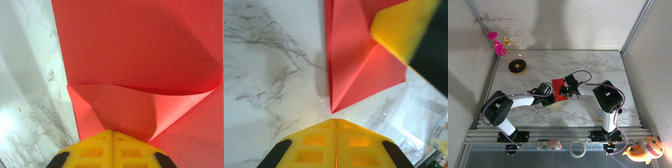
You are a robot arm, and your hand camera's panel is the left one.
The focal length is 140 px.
[request] I'd like to know the distance between the layer beneath seen at (140, 45) and the surface at (155, 23). (in centimetres)
[reply] 1.2
[request] Please tell me the depth of the layer beneath seen at (140, 45) as seen from the camera. (in centimetres)
[reply] 7.0
[request] Which is nearer to us in this shot, the surface at (53, 122) or the surface at (142, 141)?
[reply] surface at (142, 141)
[request] Find out if the surface at (28, 105) is farther than 10 cm from the camera
Yes or no?
[reply] Yes
[request] I want to know how far the surface at (115, 11) is from the camera. (in centimetres)
[reply] 7.4
